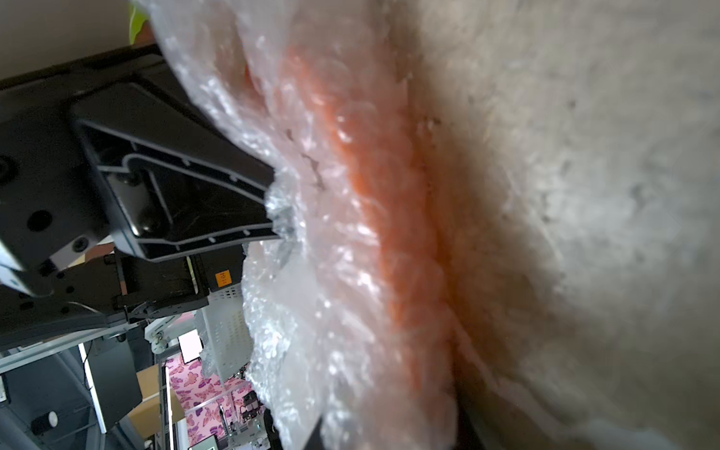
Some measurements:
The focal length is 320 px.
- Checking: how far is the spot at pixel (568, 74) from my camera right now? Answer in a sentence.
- The photo places the spot at pixel (568, 74) at a depth of 4.0 cm.
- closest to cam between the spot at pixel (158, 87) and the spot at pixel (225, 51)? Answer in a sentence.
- Between the spot at pixel (158, 87) and the spot at pixel (225, 51), the one that comes first in depth is the spot at pixel (225, 51).
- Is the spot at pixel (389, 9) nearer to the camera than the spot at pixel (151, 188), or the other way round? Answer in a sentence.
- Looking at the spot at pixel (151, 188) and the spot at pixel (389, 9), the camera sits closer to the spot at pixel (389, 9).
